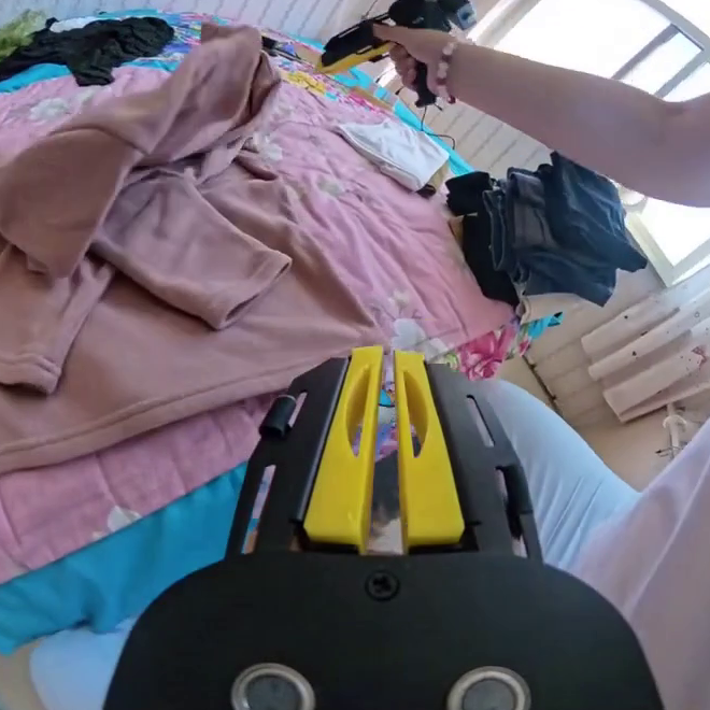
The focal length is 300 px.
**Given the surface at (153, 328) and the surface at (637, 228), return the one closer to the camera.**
It looks like the surface at (153, 328) is nearer.

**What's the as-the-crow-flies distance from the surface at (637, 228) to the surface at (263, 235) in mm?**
I get 1895 mm.

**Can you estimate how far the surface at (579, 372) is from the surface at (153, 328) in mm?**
Straight line: 2021 mm.

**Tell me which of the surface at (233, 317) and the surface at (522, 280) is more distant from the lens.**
The surface at (522, 280) is farther.

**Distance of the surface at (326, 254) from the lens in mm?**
375 mm or so.

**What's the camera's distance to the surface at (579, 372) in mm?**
I'd estimate 1527 mm.

